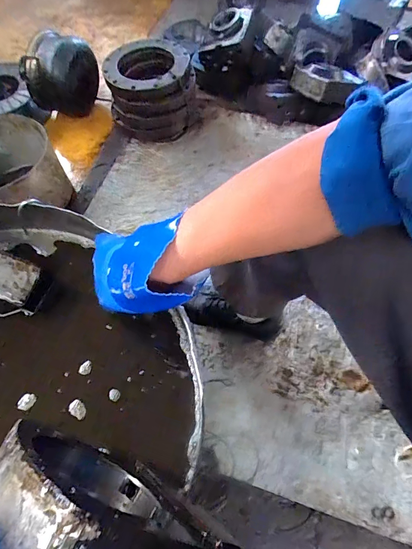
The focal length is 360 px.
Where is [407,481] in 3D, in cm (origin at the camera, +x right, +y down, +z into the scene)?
(39.6, 40.7, 70.4)

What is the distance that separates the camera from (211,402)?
29.29 inches

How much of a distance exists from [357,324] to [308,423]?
0.435 metres

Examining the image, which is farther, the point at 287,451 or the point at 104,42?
the point at 104,42

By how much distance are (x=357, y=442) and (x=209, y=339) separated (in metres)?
0.372

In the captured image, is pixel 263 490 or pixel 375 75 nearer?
pixel 263 490

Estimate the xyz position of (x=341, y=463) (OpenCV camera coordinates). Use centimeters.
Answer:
(27.1, 37.9, 71.8)

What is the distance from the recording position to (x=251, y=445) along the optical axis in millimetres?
722

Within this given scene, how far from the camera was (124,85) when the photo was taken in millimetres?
1057

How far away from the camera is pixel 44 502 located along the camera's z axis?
8.56 inches

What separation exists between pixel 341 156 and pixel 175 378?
34.3 cm

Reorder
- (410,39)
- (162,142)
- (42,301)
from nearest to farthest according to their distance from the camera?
(42,301) → (162,142) → (410,39)

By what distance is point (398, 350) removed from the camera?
15.48 inches

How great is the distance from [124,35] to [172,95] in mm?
642

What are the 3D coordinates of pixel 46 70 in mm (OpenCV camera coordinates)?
(-474, -605, 1064)

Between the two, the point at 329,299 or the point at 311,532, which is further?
the point at 311,532

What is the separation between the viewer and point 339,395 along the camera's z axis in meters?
0.785

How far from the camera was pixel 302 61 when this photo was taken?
50.50 inches

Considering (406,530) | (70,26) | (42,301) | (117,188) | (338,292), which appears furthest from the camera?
(70,26)

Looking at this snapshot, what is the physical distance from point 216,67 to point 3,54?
884 mm

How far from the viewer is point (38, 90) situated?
110.5 cm

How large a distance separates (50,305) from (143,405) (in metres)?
0.207

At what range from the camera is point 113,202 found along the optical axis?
103.1 centimetres
